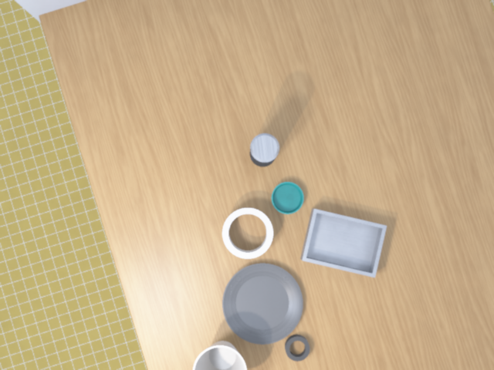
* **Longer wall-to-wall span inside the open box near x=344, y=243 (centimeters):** 13 centimeters
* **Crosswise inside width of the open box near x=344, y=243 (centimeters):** 9 centimeters
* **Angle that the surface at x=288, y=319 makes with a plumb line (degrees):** 68 deg
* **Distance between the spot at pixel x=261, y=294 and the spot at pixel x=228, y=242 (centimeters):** 13 centimeters
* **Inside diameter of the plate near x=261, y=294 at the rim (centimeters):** 16 centimeters
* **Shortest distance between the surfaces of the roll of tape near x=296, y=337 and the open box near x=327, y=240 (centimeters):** 15 centimeters
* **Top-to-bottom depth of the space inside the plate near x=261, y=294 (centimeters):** 1 centimeter
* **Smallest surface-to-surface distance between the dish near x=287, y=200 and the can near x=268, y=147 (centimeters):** 4 centimeters
